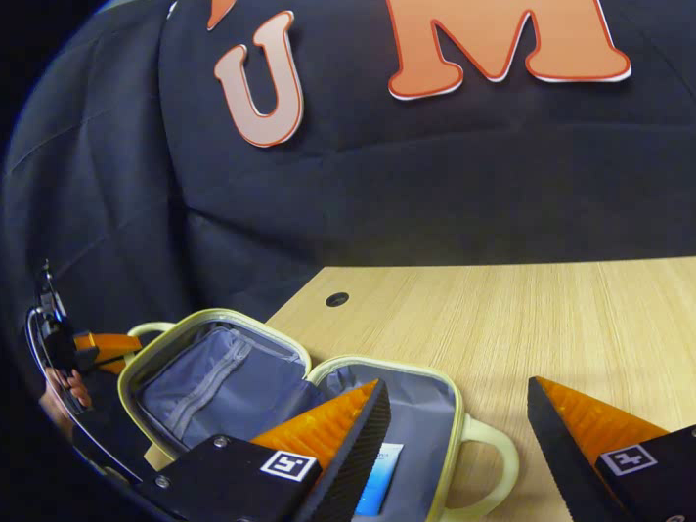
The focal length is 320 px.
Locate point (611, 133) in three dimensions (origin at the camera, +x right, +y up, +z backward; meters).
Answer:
(0.356, 0.222, -0.314)

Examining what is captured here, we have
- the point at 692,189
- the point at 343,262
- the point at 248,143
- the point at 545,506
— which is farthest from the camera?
the point at 343,262

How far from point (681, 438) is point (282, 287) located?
30.40 inches

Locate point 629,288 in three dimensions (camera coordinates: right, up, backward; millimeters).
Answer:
(450, -49, -376)

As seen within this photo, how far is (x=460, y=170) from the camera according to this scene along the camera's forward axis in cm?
47.6

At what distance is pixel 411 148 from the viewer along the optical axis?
0.49m

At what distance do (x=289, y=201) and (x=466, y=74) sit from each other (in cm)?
43.8

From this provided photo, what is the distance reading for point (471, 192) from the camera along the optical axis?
0.49 m

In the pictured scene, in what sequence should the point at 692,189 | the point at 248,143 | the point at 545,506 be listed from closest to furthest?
the point at 545,506
the point at 692,189
the point at 248,143

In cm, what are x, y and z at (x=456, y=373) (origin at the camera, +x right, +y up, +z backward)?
(13.7, -17.0, -38.4)

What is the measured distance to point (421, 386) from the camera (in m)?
0.33

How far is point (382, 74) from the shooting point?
16.72 inches

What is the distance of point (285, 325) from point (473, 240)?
1.332 ft

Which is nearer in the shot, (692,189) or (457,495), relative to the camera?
(457,495)

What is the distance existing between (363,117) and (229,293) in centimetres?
53.5

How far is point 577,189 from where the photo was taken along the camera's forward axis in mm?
398

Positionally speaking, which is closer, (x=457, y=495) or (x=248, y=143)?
(x=457, y=495)

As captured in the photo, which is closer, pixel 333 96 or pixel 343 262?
pixel 333 96

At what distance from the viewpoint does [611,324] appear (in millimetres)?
339

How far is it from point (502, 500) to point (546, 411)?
0.22 metres

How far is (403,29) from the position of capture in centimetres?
36.2

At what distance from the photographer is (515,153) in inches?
16.30

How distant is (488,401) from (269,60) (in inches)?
28.16
